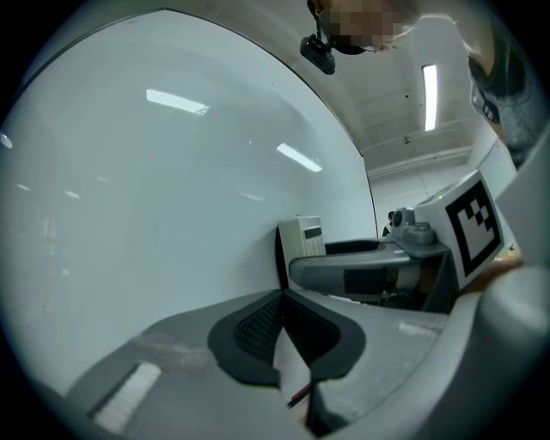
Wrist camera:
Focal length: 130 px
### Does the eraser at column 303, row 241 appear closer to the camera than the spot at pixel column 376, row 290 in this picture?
No.

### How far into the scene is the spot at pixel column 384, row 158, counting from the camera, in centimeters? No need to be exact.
It's about 255 centimeters away.

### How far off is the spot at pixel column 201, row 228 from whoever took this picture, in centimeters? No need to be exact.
Roughly 11 centimeters from the viewpoint.

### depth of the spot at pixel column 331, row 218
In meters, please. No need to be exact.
0.28 meters from the camera.

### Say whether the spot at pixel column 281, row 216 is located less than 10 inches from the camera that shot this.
Yes.

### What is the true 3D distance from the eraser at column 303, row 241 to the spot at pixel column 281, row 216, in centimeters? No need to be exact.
About 6 centimeters apart.

